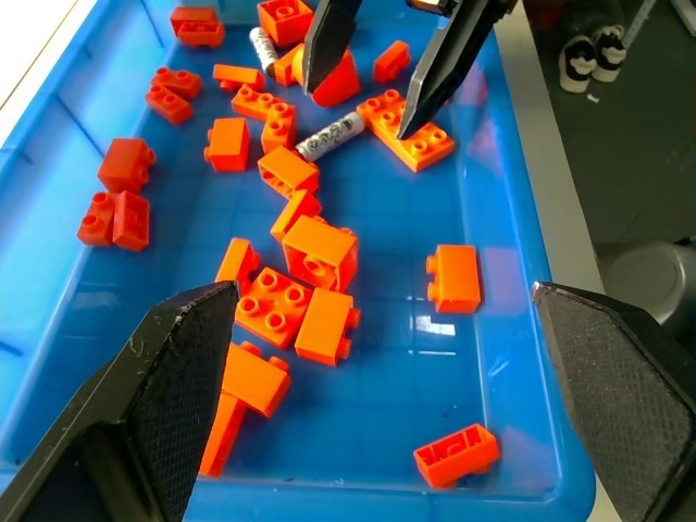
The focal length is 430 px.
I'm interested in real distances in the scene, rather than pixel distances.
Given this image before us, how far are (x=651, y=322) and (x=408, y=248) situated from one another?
15.8cm

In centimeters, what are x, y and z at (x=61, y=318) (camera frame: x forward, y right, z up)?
(20.5, -13.7, -2.6)

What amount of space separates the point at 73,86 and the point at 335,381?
0.200 meters

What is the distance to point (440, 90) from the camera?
0.203 meters

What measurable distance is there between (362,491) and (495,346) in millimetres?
87

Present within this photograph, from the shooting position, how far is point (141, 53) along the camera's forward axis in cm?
27.8

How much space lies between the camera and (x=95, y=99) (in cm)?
23.5

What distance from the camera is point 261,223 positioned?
0.236 meters

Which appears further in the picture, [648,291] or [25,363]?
[648,291]

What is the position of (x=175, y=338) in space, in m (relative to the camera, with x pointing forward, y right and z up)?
(0.068, -0.027, -0.012)

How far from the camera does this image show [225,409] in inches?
6.72

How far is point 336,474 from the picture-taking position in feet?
0.557

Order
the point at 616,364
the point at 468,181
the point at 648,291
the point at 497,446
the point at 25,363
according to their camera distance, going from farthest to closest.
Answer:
the point at 648,291
the point at 468,181
the point at 25,363
the point at 497,446
the point at 616,364

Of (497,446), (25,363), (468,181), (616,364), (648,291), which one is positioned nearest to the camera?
(616,364)

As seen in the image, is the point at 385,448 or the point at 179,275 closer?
the point at 385,448

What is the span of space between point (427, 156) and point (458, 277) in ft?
0.279

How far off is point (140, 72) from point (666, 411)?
0.318 metres

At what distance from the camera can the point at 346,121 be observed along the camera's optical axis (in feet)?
0.842

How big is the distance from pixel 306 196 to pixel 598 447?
0.179m

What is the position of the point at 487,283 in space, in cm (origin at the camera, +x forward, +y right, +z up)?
(19.6, 6.4, -0.9)

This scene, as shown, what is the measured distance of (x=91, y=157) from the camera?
23.3 cm

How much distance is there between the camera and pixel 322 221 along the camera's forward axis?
0.205 metres

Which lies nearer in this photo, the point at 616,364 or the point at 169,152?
the point at 616,364
